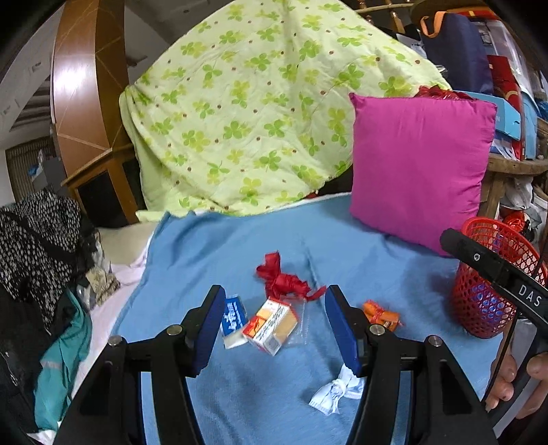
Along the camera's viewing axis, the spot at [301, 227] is 64.1 cm out.
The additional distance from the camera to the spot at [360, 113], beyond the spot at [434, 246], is 6.0 cm.
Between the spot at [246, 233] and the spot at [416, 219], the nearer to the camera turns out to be the spot at [416, 219].
